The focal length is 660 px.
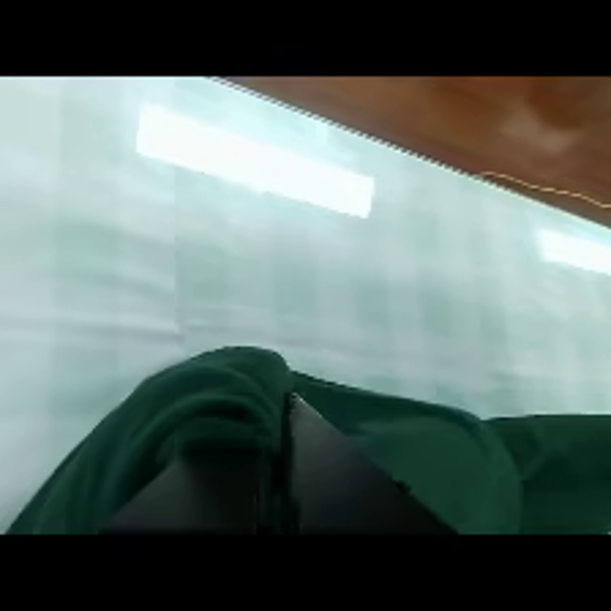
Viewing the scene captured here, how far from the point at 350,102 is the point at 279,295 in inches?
7.71

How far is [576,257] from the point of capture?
0.71m

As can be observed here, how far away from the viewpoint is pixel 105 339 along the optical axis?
1.223 ft

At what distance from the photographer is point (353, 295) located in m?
0.50

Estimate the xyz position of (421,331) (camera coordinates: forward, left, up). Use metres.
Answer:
(0.532, -0.111, -0.012)

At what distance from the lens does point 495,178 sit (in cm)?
66.1

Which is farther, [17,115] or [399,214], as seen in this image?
[399,214]

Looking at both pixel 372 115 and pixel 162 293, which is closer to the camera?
pixel 162 293

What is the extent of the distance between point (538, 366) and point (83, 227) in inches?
17.22

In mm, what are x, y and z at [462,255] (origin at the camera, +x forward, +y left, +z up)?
(589, -160, 55)

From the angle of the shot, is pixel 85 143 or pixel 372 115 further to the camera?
pixel 372 115

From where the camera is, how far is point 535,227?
0.68 metres

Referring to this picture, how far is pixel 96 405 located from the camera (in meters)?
0.36

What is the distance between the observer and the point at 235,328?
427 mm

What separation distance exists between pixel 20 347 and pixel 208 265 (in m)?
0.13

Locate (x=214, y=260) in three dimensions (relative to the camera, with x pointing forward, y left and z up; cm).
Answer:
(43.1, 4.6, 3.7)

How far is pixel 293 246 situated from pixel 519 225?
0.978 ft

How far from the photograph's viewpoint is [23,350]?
344 mm

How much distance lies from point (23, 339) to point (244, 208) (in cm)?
17.9

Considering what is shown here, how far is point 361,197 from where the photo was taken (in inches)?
20.88

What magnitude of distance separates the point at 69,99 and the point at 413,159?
308 millimetres
